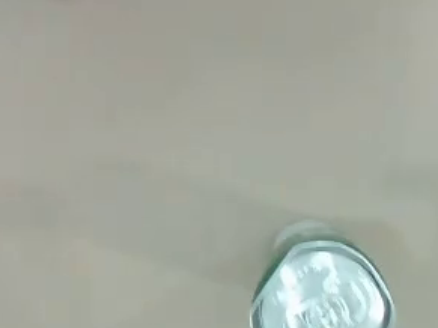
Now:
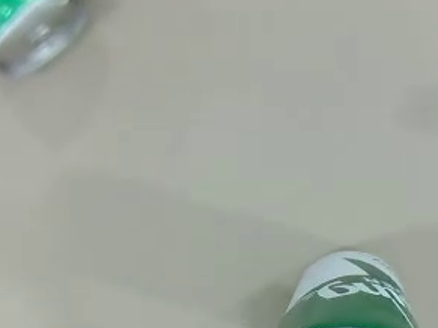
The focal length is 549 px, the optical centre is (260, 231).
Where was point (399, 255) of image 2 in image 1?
[353, 228]
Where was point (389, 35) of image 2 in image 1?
[354, 56]
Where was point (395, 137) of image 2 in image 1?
[354, 134]
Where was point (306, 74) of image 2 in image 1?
[288, 81]
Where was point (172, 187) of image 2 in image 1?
[175, 162]
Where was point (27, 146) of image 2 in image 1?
[56, 121]
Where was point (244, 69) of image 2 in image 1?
[241, 74]
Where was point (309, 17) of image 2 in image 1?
[294, 38]
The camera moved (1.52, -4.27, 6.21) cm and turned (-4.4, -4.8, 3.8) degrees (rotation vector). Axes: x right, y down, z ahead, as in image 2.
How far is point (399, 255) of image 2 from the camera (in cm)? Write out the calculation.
In image 1: (353, 228)
Lens distortion: small
With the camera's turn undone = (353, 228) rotated by (4.4, 4.8, -3.8) degrees = (400, 177)
Disparity in y = 177 - 255 = -78 px
Pixels from centre = 177 - 231 = -54 px
Depth = (focal length × move down - pixels from centre × move ahead) / disparity = (549 × (-4.27) - (-54) × 6.21) / (-78) = (-2344.23 - (-335.34)) / (-78) = -2008.89 / (-78) = 25.8 cm
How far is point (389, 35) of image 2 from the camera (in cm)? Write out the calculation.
In image 1: (354, 56)
Lens distortion: too large to triangulate
Depth by eye ≈ 23.7 cm
